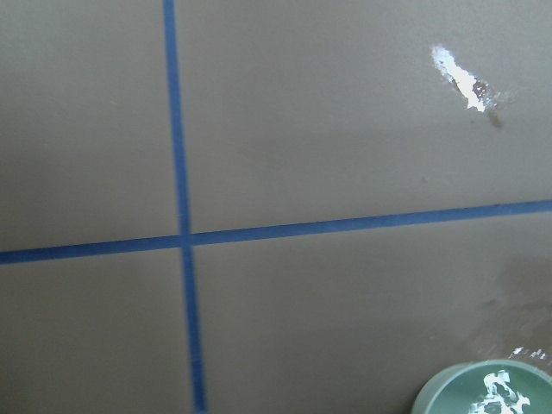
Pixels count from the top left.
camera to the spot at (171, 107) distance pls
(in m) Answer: Estimated at 0.34 m.
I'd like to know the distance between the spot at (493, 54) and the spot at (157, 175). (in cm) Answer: About 32 cm apart.
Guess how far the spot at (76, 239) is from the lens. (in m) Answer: That's 0.31 m.
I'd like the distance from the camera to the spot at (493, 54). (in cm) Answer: Its depth is about 36 cm.
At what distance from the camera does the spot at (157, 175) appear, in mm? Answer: It's 326 mm away.
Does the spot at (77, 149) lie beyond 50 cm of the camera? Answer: No.
